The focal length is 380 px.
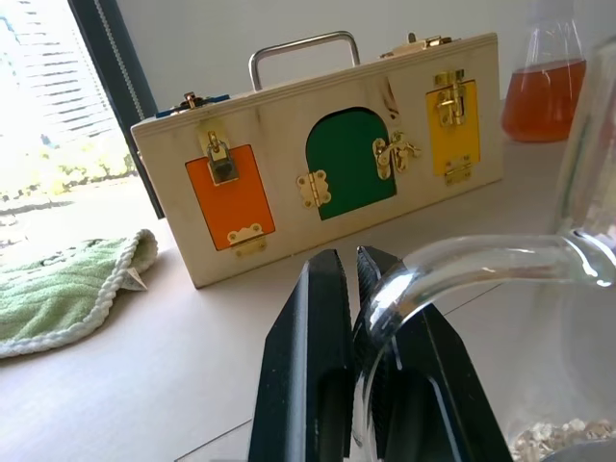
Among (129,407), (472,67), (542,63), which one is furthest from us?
(542,63)

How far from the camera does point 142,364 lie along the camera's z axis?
23.1 centimetres

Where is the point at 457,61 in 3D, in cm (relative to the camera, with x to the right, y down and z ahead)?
(11.9, -13.6, 29.9)

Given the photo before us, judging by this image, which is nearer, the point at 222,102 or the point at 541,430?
the point at 541,430

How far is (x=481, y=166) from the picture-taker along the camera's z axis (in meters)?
0.344

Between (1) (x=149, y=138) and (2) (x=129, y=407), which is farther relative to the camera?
(1) (x=149, y=138)

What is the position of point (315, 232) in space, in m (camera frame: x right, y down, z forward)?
(0.006, 0.000, 0.313)

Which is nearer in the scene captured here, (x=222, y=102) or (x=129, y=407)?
(x=129, y=407)

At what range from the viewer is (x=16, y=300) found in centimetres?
29.5

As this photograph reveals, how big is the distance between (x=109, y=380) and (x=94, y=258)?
0.143 metres

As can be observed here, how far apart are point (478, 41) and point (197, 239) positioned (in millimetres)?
269

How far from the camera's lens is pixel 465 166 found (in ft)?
1.111

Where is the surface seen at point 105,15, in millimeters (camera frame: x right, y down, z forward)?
(-299, -321, 556)

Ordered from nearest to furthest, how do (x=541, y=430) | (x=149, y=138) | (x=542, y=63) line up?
1. (x=541, y=430)
2. (x=149, y=138)
3. (x=542, y=63)

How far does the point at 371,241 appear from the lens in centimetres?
30.7

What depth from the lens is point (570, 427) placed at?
0.115 meters

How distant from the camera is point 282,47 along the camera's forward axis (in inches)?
11.89

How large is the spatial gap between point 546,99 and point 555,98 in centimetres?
1.1

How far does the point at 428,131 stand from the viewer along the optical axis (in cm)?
31.5

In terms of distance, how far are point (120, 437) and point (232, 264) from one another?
5.69 inches

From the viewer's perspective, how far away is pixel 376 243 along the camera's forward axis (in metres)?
0.301

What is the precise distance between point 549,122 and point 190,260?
391 millimetres

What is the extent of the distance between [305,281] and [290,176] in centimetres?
22.0
